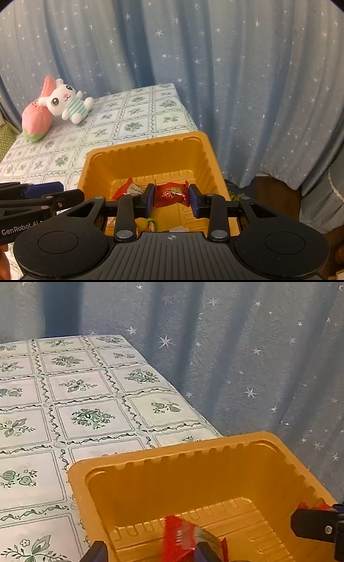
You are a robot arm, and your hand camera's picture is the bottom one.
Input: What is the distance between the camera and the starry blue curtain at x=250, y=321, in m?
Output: 0.756 meters.
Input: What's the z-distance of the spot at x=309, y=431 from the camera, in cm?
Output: 109.4 centimeters.
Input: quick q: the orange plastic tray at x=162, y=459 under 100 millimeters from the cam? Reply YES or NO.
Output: NO.
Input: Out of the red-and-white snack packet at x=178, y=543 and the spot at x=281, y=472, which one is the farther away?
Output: The spot at x=281, y=472.
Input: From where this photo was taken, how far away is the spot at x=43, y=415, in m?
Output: 0.403 meters.
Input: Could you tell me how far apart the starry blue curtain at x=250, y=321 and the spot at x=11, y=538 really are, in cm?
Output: 69.2 centimeters.
